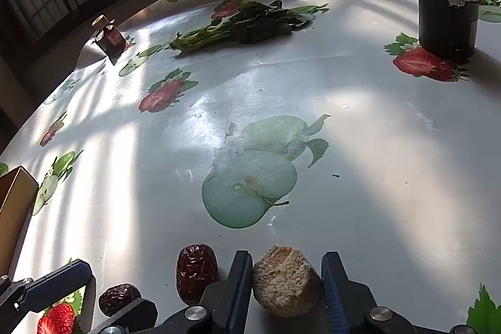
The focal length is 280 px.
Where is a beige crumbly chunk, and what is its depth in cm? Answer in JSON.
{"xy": [286, 286], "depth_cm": 10.5}
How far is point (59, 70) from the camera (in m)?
1.271
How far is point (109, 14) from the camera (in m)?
1.028
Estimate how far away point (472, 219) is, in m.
0.121
